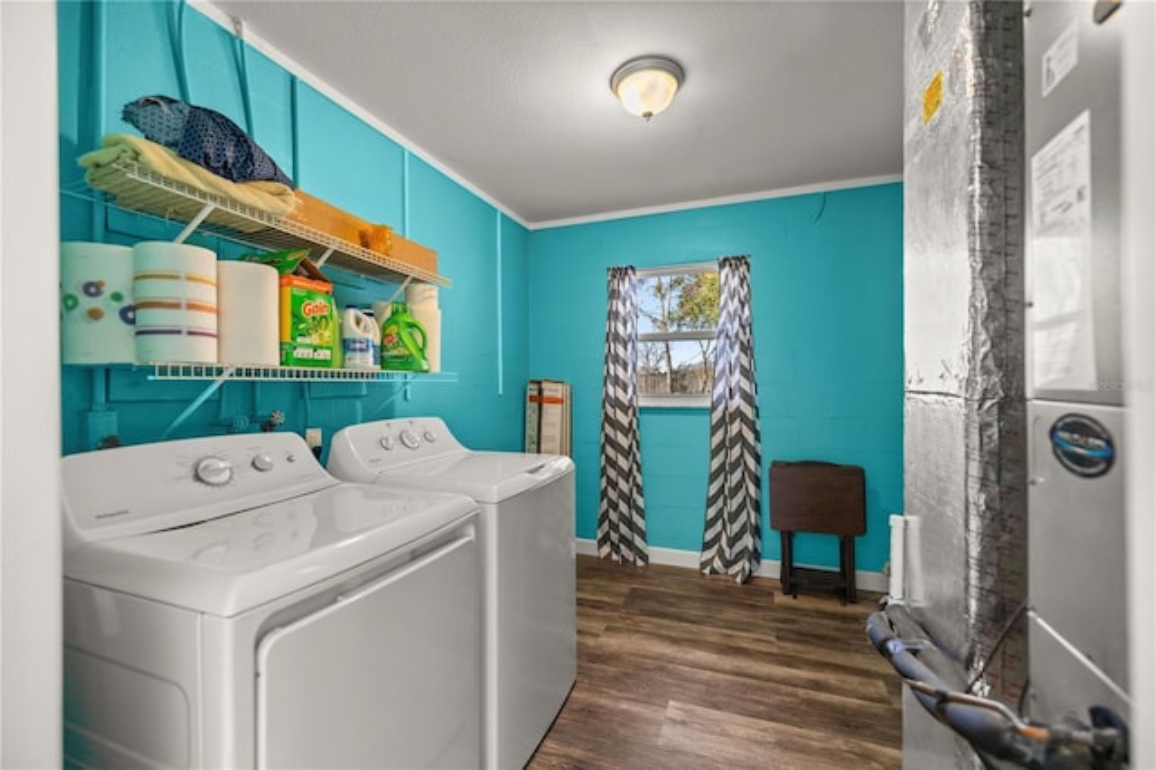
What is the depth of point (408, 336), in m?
1.805
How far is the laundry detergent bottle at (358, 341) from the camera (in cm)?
158.2
